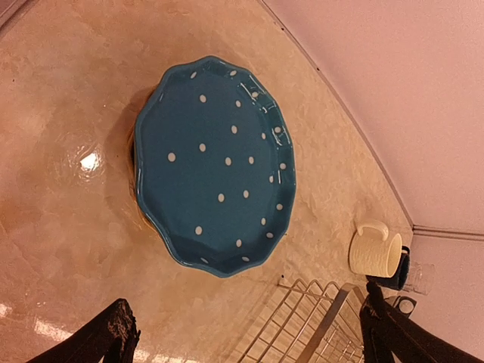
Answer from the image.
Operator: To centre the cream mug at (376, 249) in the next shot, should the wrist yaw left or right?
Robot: right
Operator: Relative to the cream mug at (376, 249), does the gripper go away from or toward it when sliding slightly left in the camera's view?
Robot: away from
